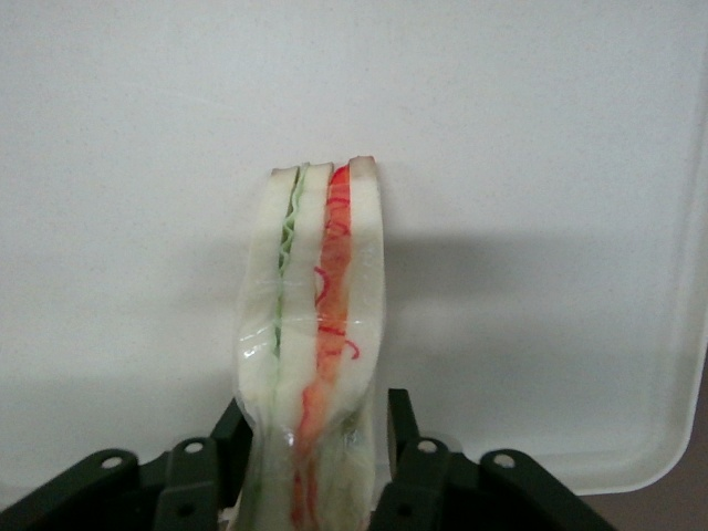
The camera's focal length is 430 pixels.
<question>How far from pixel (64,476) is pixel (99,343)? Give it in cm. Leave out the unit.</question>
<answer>11.3</answer>
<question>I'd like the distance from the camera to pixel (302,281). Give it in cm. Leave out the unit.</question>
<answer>14.3</answer>
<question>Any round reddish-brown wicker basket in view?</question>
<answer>no</answer>
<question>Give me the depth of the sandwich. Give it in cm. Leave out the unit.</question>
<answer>13.4</answer>
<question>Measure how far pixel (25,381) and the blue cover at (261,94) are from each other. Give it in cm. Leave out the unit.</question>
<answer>blue cover not found</answer>
